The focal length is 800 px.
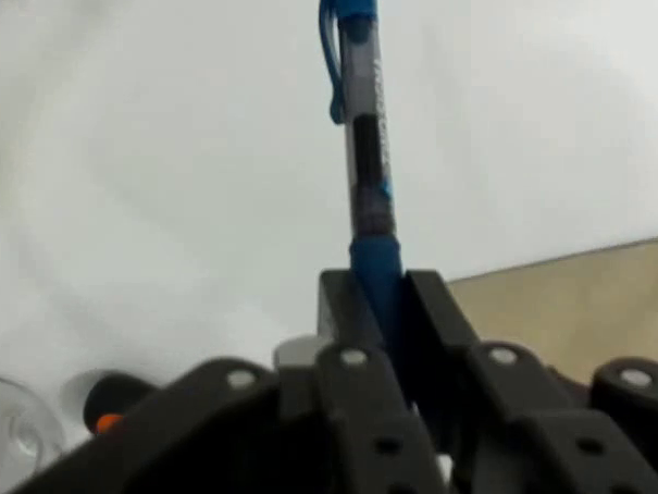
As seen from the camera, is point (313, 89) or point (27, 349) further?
point (27, 349)

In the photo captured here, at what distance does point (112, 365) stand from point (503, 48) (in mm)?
230

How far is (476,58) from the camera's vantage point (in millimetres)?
311

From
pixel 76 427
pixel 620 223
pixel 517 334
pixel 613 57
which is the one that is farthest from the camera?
pixel 76 427

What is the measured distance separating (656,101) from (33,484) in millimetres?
292

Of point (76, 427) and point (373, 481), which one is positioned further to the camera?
point (76, 427)

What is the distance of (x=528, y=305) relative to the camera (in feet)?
1.20

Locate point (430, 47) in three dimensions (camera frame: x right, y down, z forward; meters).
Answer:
(0.038, -0.076, 0.308)

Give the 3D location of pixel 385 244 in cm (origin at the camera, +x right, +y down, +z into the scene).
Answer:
(1.1, -0.1, 16.5)

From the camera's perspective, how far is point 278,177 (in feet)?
1.10

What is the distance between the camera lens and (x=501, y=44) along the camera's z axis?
1.013 ft

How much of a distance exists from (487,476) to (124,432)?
0.05m

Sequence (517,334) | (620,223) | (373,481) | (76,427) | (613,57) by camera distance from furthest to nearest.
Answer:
(76,427) → (517,334) → (620,223) → (613,57) → (373,481)

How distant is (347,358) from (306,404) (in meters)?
0.01

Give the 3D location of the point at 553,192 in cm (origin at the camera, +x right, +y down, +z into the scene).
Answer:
(9.1, -2.3, 34.1)

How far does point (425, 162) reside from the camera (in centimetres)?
33.3

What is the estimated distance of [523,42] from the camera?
309 mm

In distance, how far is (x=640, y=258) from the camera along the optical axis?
0.35m

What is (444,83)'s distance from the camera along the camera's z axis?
31.6cm

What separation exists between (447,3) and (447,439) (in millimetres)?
204

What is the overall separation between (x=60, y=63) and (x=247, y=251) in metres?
0.11

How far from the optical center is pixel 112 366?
1.264 feet
